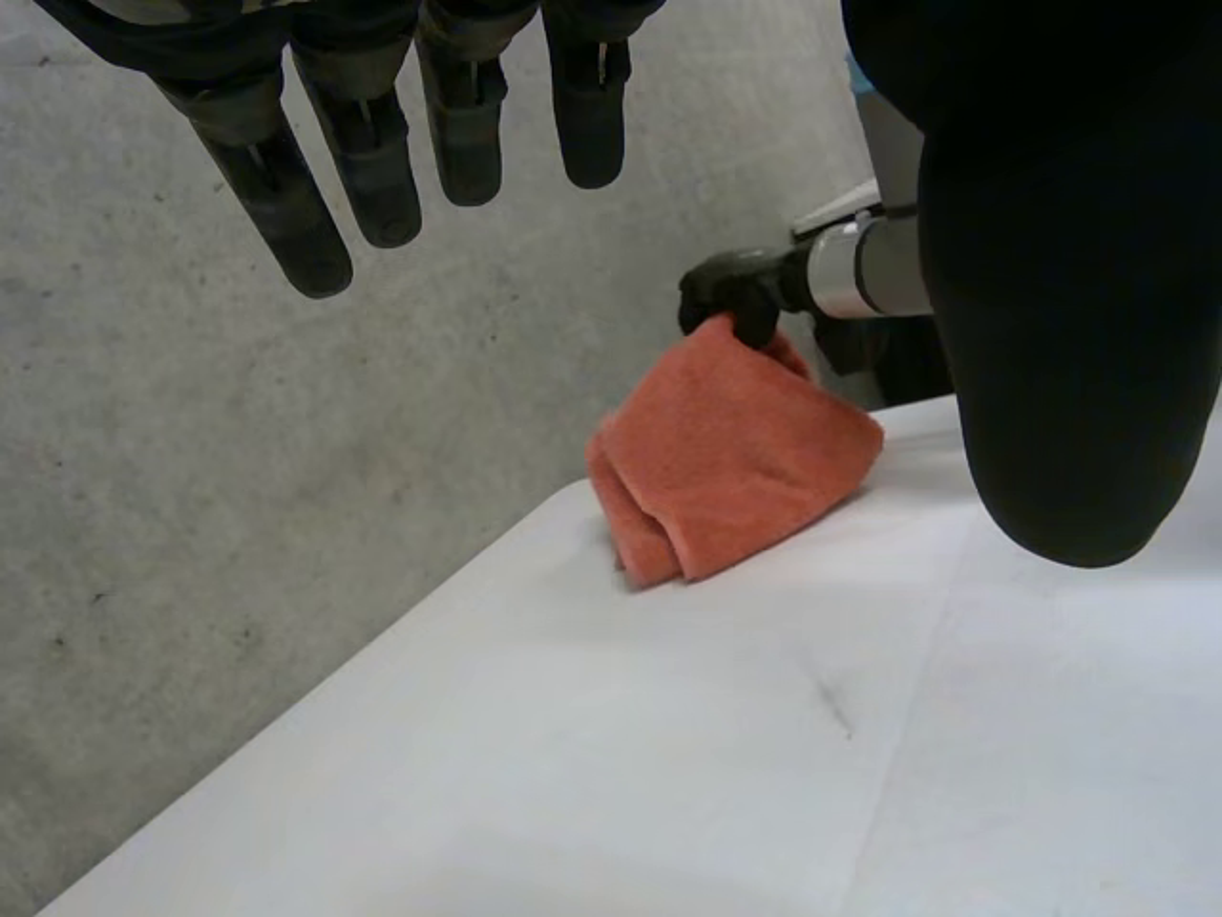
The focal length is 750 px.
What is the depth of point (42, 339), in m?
0.570
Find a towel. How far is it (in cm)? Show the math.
Position in the image: (728, 453)
Opposite edges: (638, 387), (786, 535)
Size in pixels = √((786 − 638)² + (535 − 387)²) = 209 px
True size ≈ 15.6 cm
Distance from the camera = focal length × true size / size in pixels = 750 × 15.6 / 209 = 56.0 cm
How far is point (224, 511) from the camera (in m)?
0.651
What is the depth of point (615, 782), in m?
0.374
